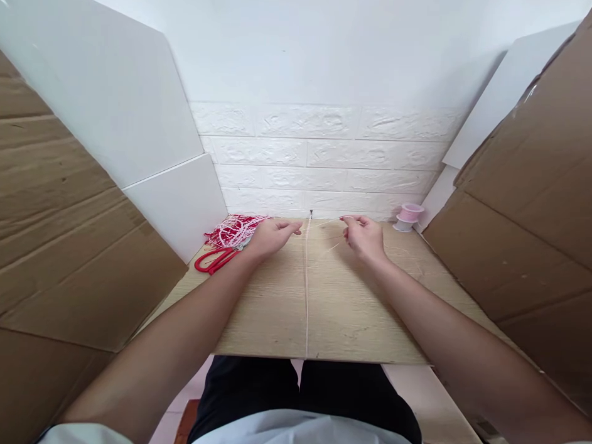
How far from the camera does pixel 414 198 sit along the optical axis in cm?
49.4

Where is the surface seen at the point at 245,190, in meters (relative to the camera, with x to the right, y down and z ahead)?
(-0.130, -0.109, 0.519)

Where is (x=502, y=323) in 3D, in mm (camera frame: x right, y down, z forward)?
(313, 204, 286)

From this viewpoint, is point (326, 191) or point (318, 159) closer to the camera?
point (318, 159)

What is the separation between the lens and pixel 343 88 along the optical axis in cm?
33.7

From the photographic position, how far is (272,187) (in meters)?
0.501

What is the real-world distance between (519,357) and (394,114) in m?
0.491

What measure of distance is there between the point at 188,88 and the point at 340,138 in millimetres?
294

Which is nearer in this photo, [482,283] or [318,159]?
[482,283]

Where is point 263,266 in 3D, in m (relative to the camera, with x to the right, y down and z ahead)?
(-0.065, 0.119, 0.407)

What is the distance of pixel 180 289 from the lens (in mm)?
353

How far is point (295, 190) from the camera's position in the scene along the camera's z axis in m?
0.501

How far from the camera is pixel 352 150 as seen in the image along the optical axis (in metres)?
0.414

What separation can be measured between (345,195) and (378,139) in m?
0.173

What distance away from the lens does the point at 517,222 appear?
26.6cm

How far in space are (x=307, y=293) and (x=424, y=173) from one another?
424 mm

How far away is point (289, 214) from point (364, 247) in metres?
0.291

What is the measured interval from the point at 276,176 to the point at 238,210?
0.184 metres

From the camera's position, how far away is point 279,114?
1.221 feet

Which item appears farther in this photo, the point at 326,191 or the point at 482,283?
the point at 326,191

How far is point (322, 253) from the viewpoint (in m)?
0.429
